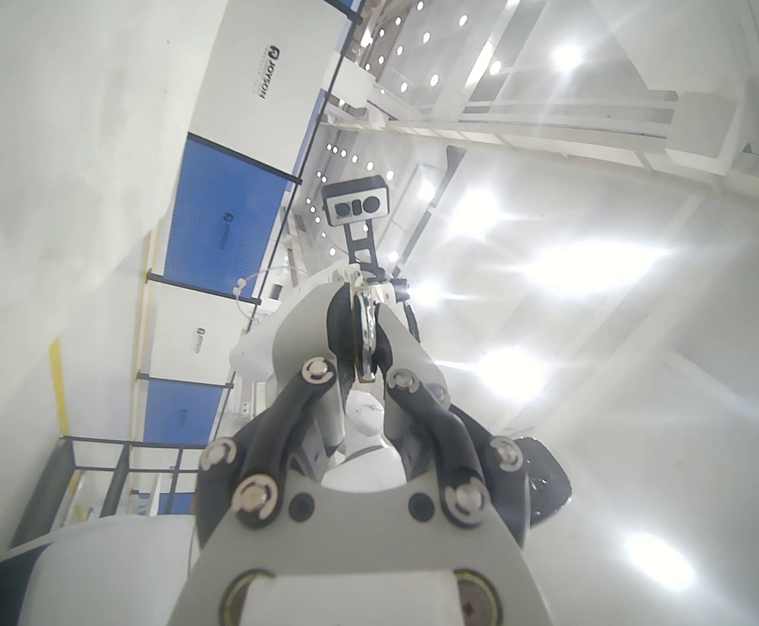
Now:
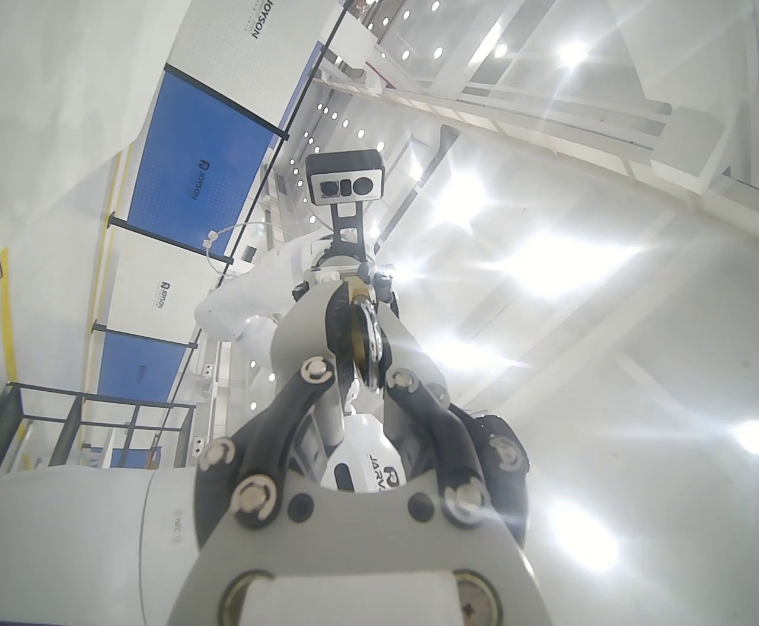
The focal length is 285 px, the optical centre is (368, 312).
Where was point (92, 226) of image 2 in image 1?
[132, 284]
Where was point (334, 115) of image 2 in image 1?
[343, 152]
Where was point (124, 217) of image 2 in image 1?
[160, 272]
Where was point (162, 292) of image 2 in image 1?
[198, 338]
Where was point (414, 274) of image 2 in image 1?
[437, 295]
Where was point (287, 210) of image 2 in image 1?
[307, 246]
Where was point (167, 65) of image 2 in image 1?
[189, 134]
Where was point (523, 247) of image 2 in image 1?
[546, 253]
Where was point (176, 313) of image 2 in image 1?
[212, 356]
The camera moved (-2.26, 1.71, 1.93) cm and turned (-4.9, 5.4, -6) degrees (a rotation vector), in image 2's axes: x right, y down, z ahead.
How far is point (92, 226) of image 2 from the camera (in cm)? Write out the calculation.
Same point in image 1: (132, 284)
Lens distortion: too large to triangulate
Depth ≈ 228.1 cm
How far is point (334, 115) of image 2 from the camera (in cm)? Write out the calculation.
Same point in image 1: (343, 152)
Lens distortion: small
With the camera's turn undone = (343, 152) rotated by (4.9, -5.4, 6) degrees = (333, 113)
Shift in y = 113 - 115 = -2 px, too small to triangulate
Depth ≈ 698.7 cm
